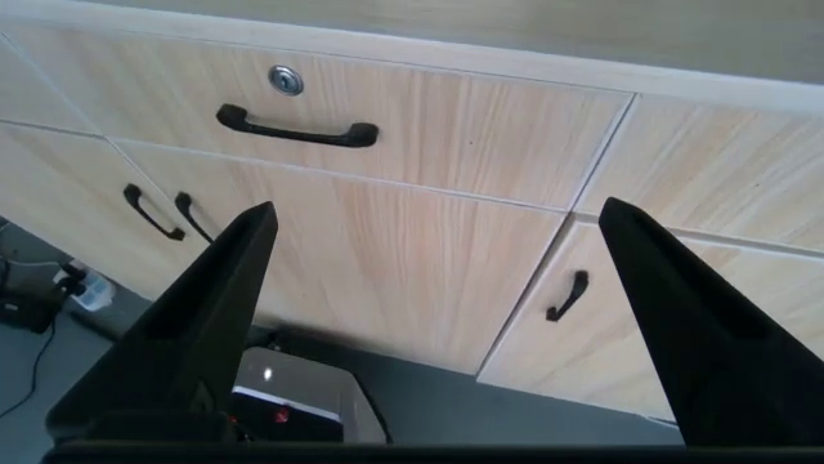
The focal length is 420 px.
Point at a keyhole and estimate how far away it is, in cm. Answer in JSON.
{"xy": [285, 79], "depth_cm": 28.2}
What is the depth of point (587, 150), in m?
0.289
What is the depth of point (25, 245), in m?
1.167
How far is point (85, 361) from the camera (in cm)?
102.7
